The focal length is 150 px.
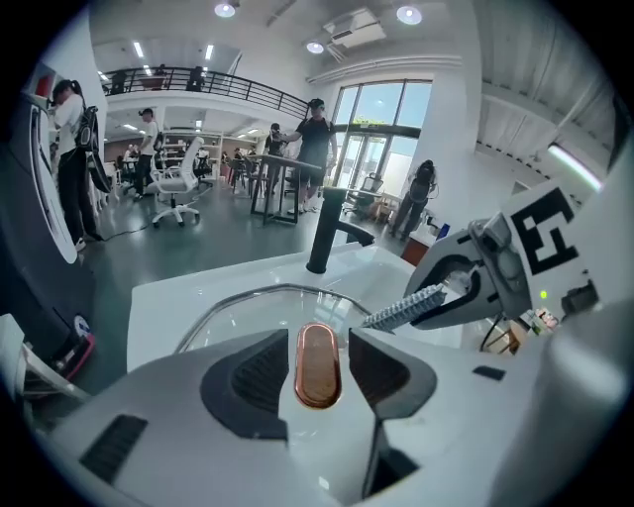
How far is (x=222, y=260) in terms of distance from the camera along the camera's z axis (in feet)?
3.364

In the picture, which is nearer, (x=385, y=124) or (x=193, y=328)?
(x=193, y=328)

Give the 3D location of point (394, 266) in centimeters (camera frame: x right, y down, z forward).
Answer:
(25.7, 4.5, 46.1)

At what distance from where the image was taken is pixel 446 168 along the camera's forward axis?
7.394ft

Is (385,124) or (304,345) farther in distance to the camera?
(385,124)

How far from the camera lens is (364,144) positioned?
370.8 cm

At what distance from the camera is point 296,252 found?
1.396m

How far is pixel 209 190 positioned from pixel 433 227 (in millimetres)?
3870

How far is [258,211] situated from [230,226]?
0.507 meters

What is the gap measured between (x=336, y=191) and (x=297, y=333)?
9.52 inches

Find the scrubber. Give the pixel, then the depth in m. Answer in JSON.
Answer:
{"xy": [404, 308], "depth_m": 0.116}

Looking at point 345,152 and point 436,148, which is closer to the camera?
point 436,148

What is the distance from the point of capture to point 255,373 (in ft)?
0.195

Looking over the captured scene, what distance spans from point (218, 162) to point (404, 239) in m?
5.478

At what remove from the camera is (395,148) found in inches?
124.27

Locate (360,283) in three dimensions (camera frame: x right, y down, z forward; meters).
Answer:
(0.100, 0.072, 0.338)

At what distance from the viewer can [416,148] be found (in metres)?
2.556

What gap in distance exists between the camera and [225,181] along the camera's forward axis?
3711 mm
